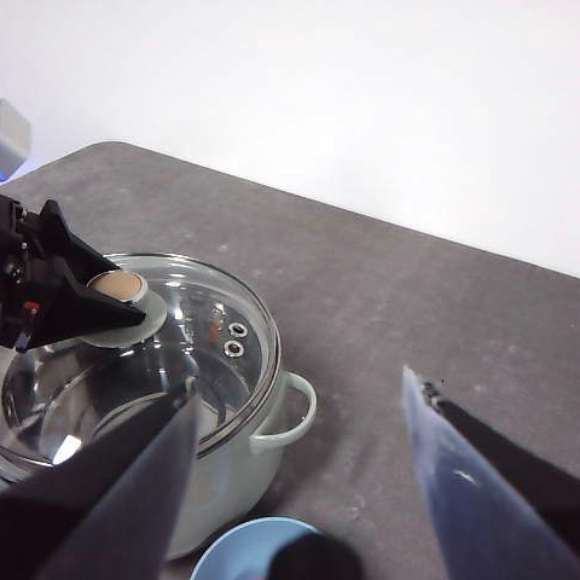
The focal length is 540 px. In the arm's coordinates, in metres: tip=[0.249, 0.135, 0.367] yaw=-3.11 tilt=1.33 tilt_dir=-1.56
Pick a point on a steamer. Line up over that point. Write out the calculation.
Steamer: pixel (254, 464)
Going straight down, the gripper lands: below the picture
Error right in the picture ≈ -0.018 m
Error up in the picture ≈ 0.172 m
Picture right, in the arm's axes = (cos(yaw), sin(yaw)) = (cos(-3.11), sin(-3.11)) = (-1.000, -0.032)
Picture up, in the arm's axes = (-sin(yaw), cos(yaw)) = (0.032, -1.000)
Move = error right × picture right + error up × picture up = -0.018 × (-1.000, -0.032) + 0.172 × (0.032, -1.000) = (0.024, -0.171) m
New position = tip + move = (0.249, 0.135) + (0.024, -0.171) = (0.273, -0.036) m
Distance to move = √(0.024² + (-0.171)²) = 0.173 m
Already lined up (within 0.02 m)? 0.173 ≥ 0.02, so no
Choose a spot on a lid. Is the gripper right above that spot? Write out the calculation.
Lid: pixel (169, 344)
Going straight down, the gripper lands: below the picture
Error right in the picture ≈ -0.110 m
Error up in the picture ≈ 0.307 m
Picture right, in the arm's axes = (cos(yaw), sin(yaw)) = (cos(-3.11), sin(-3.11)) = (-1.000, -0.032)
Picture up, in the arm's axes = (-sin(yaw), cos(yaw)) = (0.032, -1.000)
Move = error right × picture right + error up × picture up = -0.110 × (-1.000, -0.032) + 0.307 × (0.032, -1.000) = (0.120, -0.303) m
New position = tip + move = (0.249, 0.135) + (0.120, -0.303) = (0.369, -0.168) m
Distance to move = √(0.120² + (-0.303)²) = 0.326 m
Lined up (within 0.02 m)? 0.326 ≥ 0.02, so no
